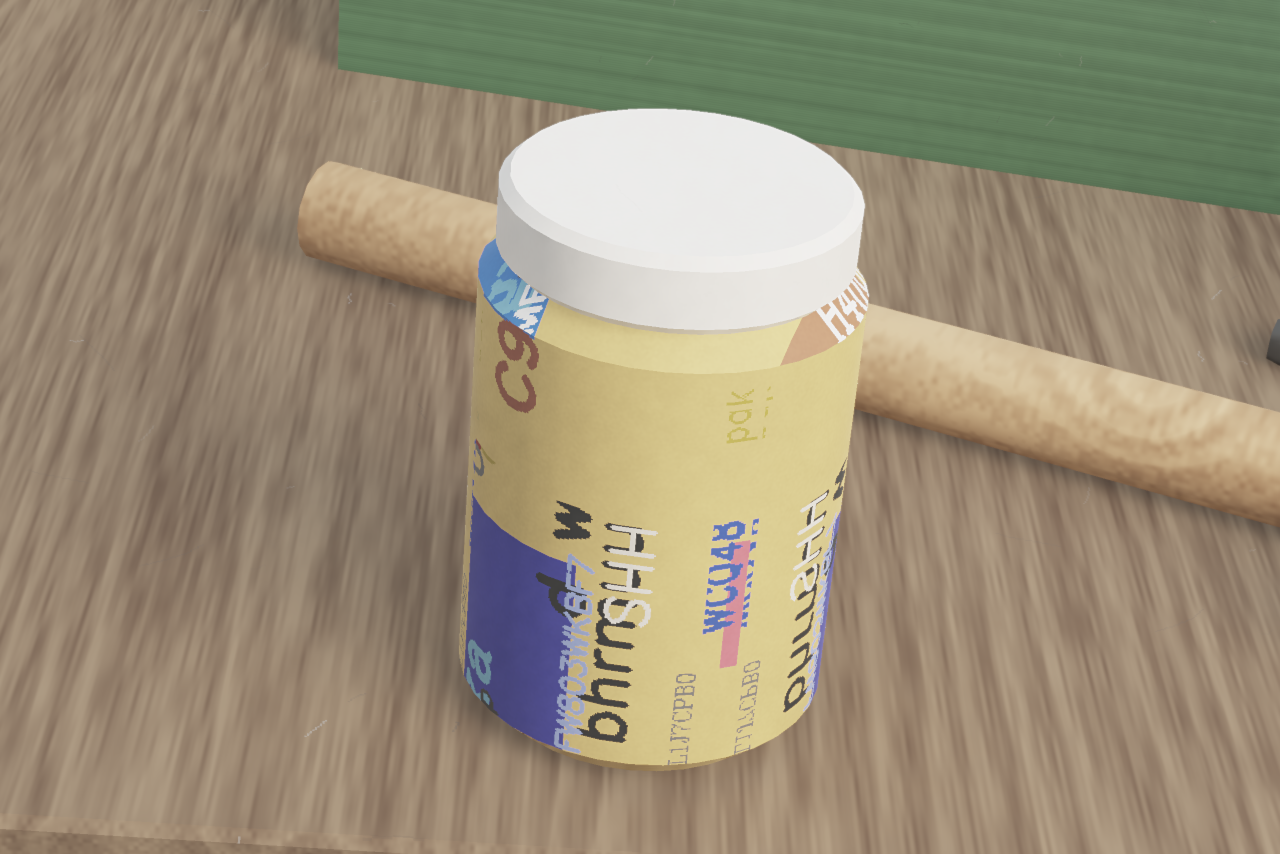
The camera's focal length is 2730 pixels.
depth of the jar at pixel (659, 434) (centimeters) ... 47
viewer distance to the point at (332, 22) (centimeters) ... 83
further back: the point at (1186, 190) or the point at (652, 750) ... point at (1186, 190)
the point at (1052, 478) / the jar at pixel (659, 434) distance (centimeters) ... 18
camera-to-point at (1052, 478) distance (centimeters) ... 62
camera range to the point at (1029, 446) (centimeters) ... 62
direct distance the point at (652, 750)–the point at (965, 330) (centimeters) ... 16
